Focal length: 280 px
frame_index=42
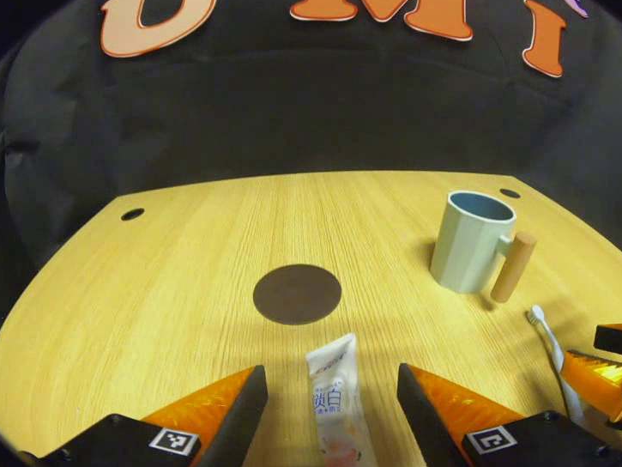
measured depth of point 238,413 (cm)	8.4
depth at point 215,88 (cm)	45.9
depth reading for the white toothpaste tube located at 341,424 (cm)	12.3
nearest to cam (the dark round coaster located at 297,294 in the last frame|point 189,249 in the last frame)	dark round coaster located at 297,294 in the last frame
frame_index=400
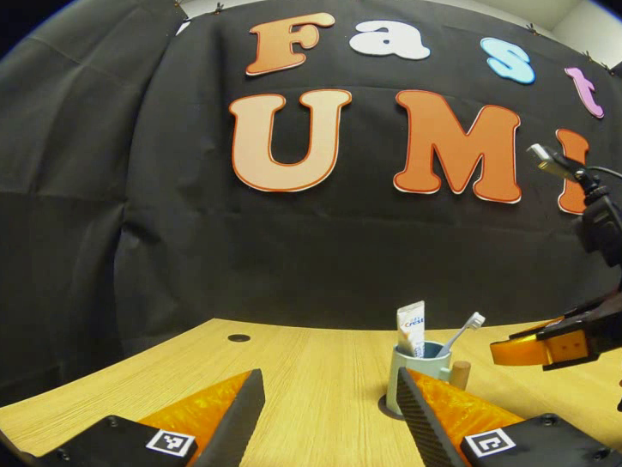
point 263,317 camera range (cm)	69.8
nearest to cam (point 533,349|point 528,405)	point 533,349
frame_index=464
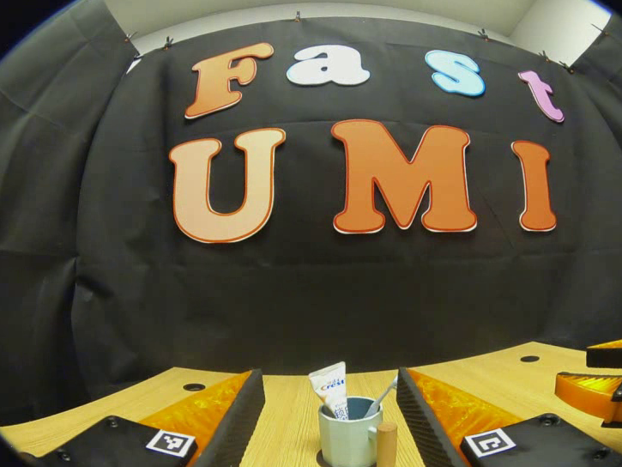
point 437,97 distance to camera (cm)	64.4
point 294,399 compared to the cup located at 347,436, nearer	cup located at 347,436
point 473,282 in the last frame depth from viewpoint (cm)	60.5
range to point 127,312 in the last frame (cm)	57.4
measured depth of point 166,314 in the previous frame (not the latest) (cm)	65.3
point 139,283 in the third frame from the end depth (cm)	26.3
